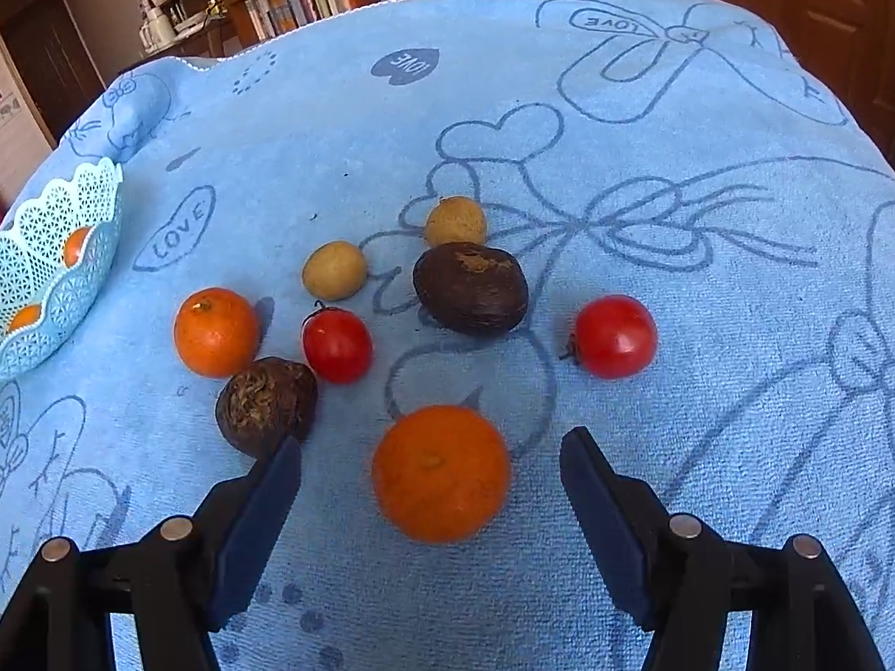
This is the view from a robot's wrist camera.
Using the wrist camera's axes, express the position of the blue cloth located at (x=641, y=142) relative to the dark brown fruit located at (x=473, y=288) as left/right, up/down and forward/back distances. Measure in centimetres. Count right and down and forward as positive.
10.2, -8.6, 6.4
Relative position in the image: is the red tomato located at (x=338, y=345) right or left of the dark brown fruit located at (x=473, y=288)?
left
The gripper's maximum opening is 4 centimetres. Is the red tomato located at (x=338, y=345) narrow enough to go between the fingers? (Y/N)
Y
When the red tomato located at (x=338, y=345) is moved to the blue cloth located at (x=641, y=142), is the motion up or down in the image?
up
With the gripper camera view in mind, would the dark brown fruit located at (x=473, y=288) be narrower than 5.1 centimetres? (Y/N)
Y
